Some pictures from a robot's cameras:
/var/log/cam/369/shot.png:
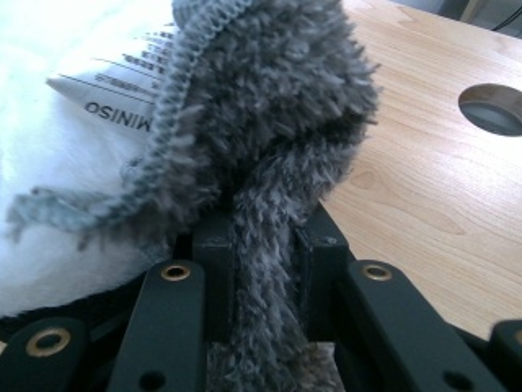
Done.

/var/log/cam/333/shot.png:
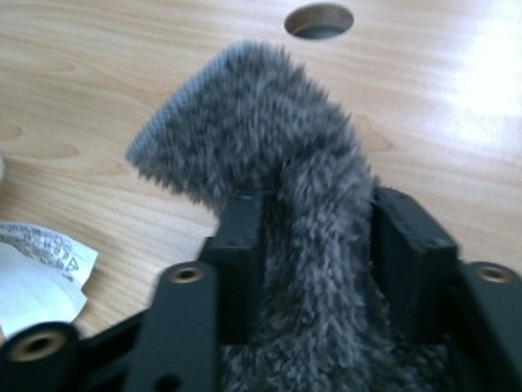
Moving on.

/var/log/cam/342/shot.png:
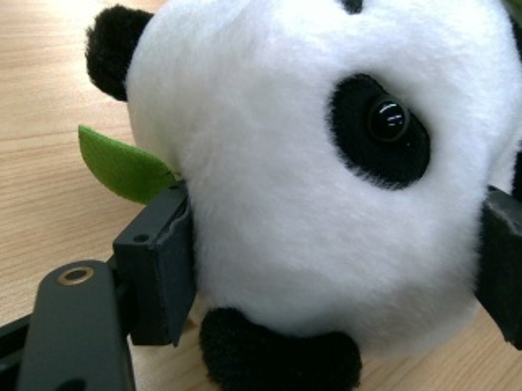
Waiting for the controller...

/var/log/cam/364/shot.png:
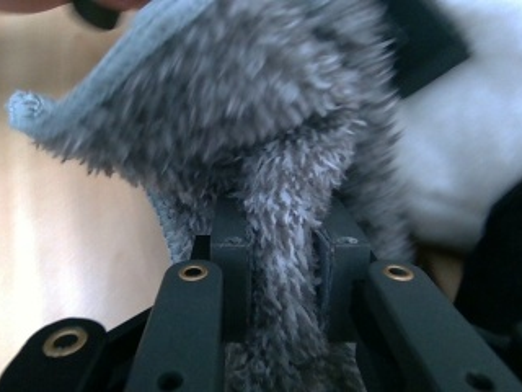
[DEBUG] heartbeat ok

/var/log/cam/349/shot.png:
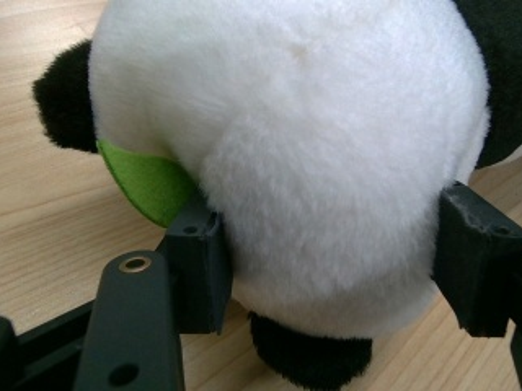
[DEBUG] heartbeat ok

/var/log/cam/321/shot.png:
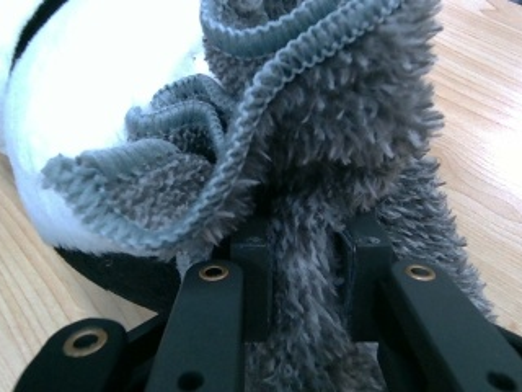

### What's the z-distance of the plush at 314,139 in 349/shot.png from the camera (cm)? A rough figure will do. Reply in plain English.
The scene depth at the plush at 314,139 in 349/shot.png is 7 cm.

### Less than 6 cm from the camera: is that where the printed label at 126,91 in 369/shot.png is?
No

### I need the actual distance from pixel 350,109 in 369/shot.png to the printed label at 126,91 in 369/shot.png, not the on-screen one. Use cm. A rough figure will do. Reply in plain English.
The straight-line distance between pixel 350,109 in 369/shot.png and the printed label at 126,91 in 369/shot.png is 5 cm.

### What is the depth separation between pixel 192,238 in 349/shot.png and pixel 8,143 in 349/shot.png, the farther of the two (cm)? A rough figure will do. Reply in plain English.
The depth offset of pixel 8,143 in 349/shot.png relative to pixel 192,238 in 349/shot.png is 9 cm.

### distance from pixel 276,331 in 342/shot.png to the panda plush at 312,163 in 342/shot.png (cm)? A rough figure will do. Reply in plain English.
In the real scene, pixel 276,331 in 342/shot.png and the panda plush at 312,163 in 342/shot.png are separated by 4 cm, point to point.

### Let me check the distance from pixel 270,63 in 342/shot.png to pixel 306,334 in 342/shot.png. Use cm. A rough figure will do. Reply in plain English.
A straight line from pixel 270,63 in 342/shot.png to pixel 306,334 in 342/shot.png would be 7 cm long.

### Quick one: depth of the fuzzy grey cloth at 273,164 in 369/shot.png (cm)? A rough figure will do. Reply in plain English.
Along the camera's viewing axis, the fuzzy grey cloth at 273,164 in 369/shot.png is 8 cm out.

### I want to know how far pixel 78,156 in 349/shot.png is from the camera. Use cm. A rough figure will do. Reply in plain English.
From the lens, pixel 78,156 in 349/shot.png is about 17 cm away.

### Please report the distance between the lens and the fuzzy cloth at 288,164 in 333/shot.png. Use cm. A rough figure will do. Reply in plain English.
Measured from the camera, the fuzzy cloth at 288,164 in 333/shot.png is 11 cm away.

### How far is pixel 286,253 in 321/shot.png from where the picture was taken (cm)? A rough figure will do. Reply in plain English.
The z-distance from the camera to pixel 286,253 in 321/shot.png is 8 cm.

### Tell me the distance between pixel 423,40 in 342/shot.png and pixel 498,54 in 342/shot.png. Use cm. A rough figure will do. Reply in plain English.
The direct distance between pixel 423,40 in 342/shot.png and pixel 498,54 in 342/shot.png works out to 2 cm.

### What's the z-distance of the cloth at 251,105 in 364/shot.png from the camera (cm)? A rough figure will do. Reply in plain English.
Judging by eye, the cloth at 251,105 in 364/shot.png is 9 cm from the camera.

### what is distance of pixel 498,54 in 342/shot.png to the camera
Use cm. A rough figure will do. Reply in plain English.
The estimated depth of pixel 498,54 in 342/shot.png from the camera is 8 cm.

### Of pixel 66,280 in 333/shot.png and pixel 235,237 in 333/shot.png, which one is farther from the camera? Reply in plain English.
Of pixel 235,237 in 333/shot.png and pixel 66,280 in 333/shot.png, the one with the larger depth is pixel 66,280 in 333/shot.png.

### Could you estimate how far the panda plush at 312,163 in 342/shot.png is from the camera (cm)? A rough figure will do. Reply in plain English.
The depth of the panda plush at 312,163 in 342/shot.png is 8 cm.

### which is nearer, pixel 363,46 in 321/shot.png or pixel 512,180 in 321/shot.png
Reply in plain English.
Between pixel 363,46 in 321/shot.png and pixel 512,180 in 321/shot.png, the lens is nearest to pixel 363,46 in 321/shot.png.

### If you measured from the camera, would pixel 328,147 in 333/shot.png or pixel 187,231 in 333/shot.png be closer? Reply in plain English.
Comparing pixel 328,147 in 333/shot.png and pixel 187,231 in 333/shot.png, the smaller distance from the camera belongs to pixel 328,147 in 333/shot.png.

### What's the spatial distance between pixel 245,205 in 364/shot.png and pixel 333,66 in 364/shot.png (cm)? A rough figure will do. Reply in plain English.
The distance of pixel 245,205 in 364/shot.png from pixel 333,66 in 364/shot.png is about 4 cm.

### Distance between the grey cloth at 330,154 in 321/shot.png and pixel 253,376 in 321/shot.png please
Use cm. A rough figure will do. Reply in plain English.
Pixel 253,376 in 321/shot.png lies at a distance from the grey cloth at 330,154 in 321/shot.png of about 5 cm.

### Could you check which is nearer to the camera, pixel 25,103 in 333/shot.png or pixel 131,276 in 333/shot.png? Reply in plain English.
Between pixel 25,103 in 333/shot.png and pixel 131,276 in 333/shot.png, the one closer to the camera is pixel 131,276 in 333/shot.png.

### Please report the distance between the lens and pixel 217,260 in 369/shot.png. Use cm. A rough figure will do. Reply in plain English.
The camera is separated from pixel 217,260 in 369/shot.png by 7 cm.

